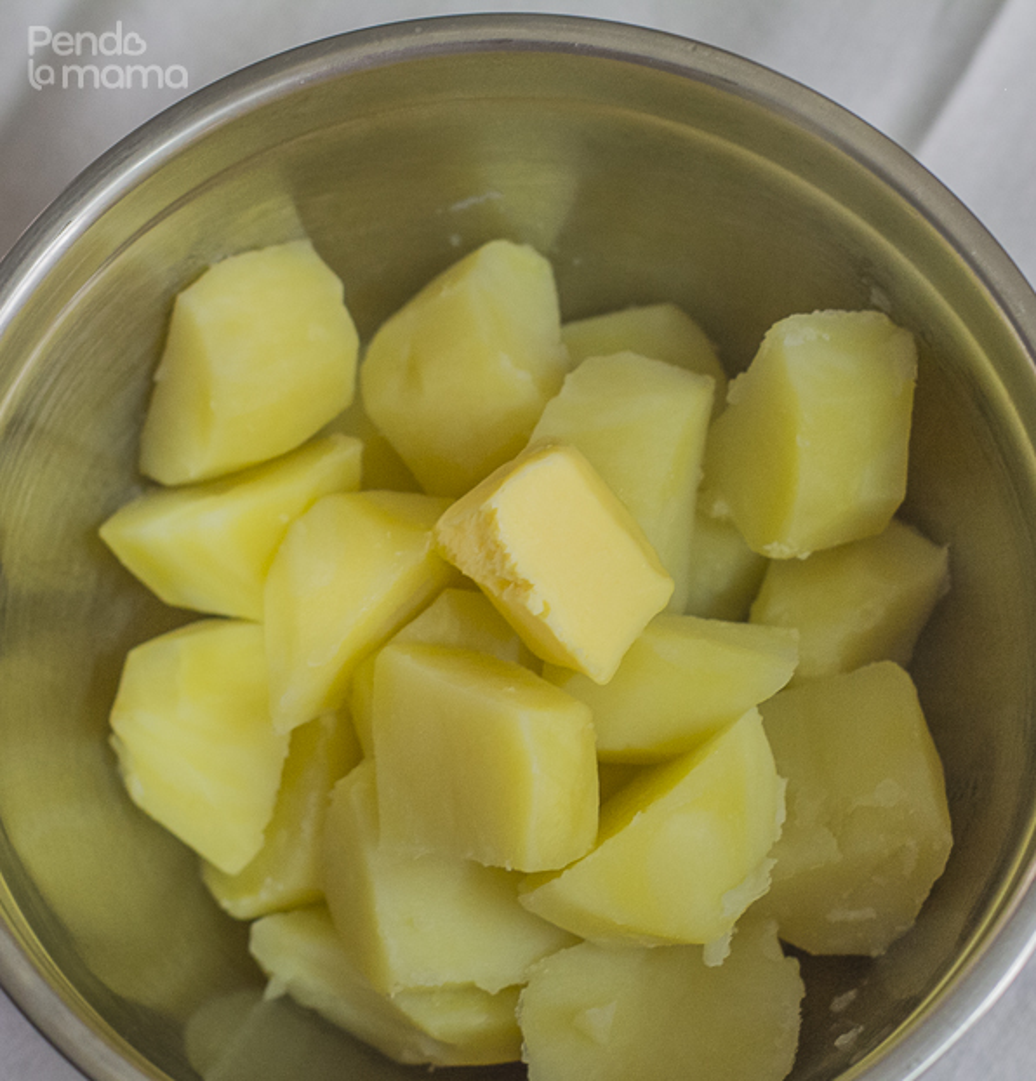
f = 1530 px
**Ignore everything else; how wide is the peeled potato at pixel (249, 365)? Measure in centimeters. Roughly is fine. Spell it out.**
four centimetres

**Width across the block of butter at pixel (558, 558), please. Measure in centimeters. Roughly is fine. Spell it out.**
three centimetres

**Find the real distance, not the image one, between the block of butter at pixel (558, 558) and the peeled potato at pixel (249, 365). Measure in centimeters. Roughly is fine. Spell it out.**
seven centimetres

